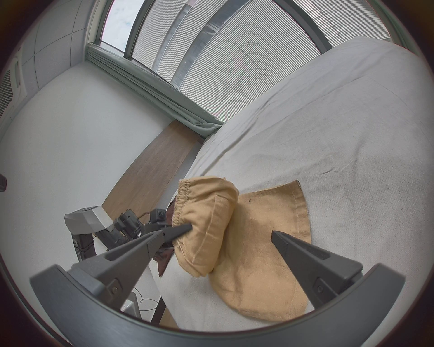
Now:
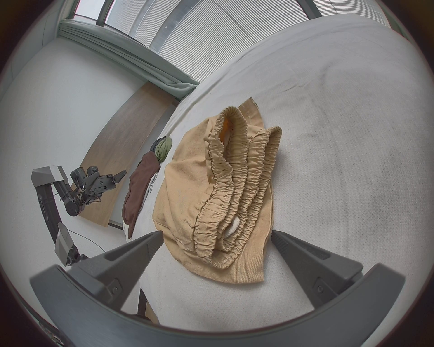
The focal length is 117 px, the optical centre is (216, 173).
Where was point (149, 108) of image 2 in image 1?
[177, 145]
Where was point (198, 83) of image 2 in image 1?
[222, 123]
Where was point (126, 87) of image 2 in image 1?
[155, 124]
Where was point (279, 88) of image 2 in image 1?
[317, 167]
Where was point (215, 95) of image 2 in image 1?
[250, 150]
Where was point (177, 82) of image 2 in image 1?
[202, 122]
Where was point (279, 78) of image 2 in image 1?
[316, 153]
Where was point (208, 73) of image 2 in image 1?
[232, 113]
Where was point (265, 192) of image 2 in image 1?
hidden
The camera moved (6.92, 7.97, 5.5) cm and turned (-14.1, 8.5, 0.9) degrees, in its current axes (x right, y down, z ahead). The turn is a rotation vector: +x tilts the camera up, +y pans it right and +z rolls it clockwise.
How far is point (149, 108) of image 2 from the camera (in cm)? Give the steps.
In image 1: (177, 145)
Lens distortion: too large to triangulate
Estimated depth ≈ 100.5 cm
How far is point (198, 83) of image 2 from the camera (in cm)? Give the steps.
In image 1: (222, 123)
Lens distortion: too large to triangulate
Estimated depth ≈ 103.6 cm
